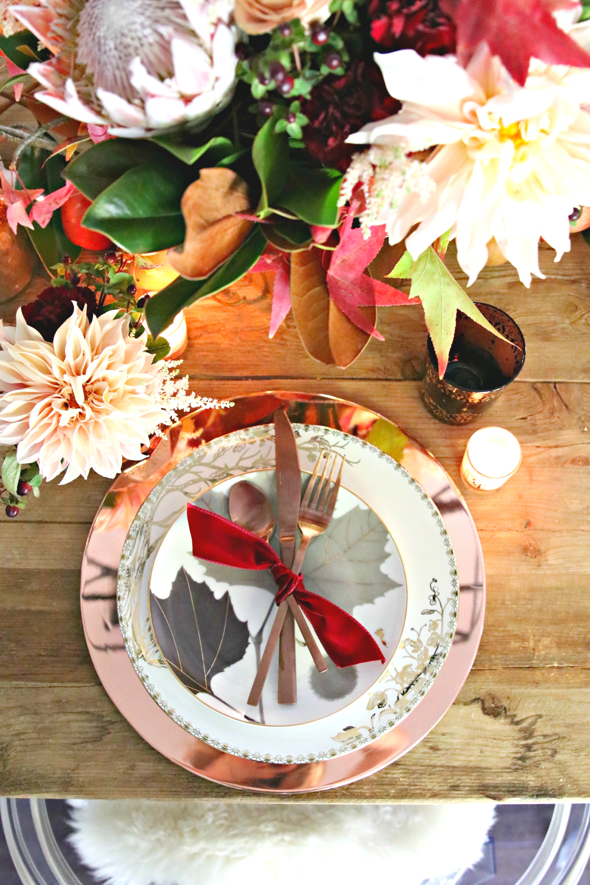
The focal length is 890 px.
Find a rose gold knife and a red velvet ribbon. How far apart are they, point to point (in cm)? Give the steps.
Rose gold knife: pixel (287, 542), depth ≈ 70.3 cm
Red velvet ribbon: pixel (264, 557), depth ≈ 67.6 cm
Difference across the image ≈ 2.0 cm
Depth difference = 70.3 - 67.6 = 2.7 cm
Distance = √(difference across the image² + depth difference²) = √(2.0² + 2.7²) = 3.4 cm
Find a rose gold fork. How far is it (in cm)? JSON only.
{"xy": [309, 530], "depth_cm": 70.3}
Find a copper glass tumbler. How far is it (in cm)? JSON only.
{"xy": [473, 367], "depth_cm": 76.3}
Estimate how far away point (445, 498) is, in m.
0.73
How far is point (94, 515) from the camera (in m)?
0.74
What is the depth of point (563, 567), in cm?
72.7
